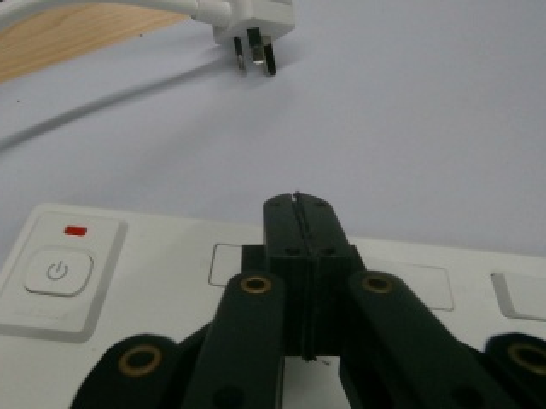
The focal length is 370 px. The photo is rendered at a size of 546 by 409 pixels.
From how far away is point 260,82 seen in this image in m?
0.199

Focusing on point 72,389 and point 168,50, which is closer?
point 72,389

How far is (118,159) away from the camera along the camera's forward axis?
0.533 feet

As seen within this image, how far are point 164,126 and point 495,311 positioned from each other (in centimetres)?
15.1

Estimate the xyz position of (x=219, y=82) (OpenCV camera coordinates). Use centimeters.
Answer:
(-2.9, -6.5, 19.6)

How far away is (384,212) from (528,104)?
0.393ft

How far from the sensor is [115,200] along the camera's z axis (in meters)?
0.150

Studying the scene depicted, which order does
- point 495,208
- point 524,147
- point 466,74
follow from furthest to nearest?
point 466,74, point 524,147, point 495,208

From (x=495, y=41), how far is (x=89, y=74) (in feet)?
0.809

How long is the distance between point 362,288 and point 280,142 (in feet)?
0.381

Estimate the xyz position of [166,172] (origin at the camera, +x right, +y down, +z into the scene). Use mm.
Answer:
(-47, -14, 161)

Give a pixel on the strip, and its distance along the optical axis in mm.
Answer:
[151,247], 113 mm

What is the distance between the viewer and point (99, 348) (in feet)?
0.315

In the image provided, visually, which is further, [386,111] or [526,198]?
[386,111]

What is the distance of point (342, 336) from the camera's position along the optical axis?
7.7 centimetres

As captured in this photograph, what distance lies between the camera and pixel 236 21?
178 millimetres

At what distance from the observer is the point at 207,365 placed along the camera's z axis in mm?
52

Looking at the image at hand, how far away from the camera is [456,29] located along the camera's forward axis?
0.807 ft
